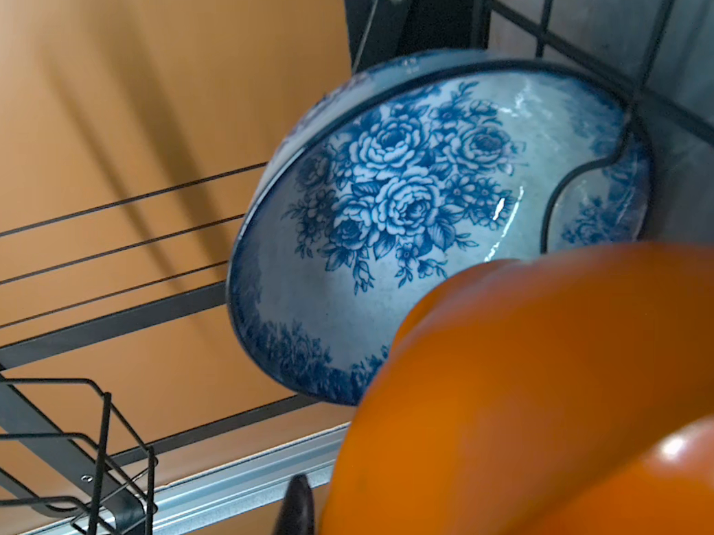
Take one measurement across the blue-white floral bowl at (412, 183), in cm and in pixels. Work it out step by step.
True span ≈ 10.2 cm
Edges: (230, 314), (605, 91)
Span in the image = √((605 - 230)² + (314 - 91)²) = 436 px
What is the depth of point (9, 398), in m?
0.193
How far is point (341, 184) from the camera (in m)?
0.156
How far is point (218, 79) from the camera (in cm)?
25.5
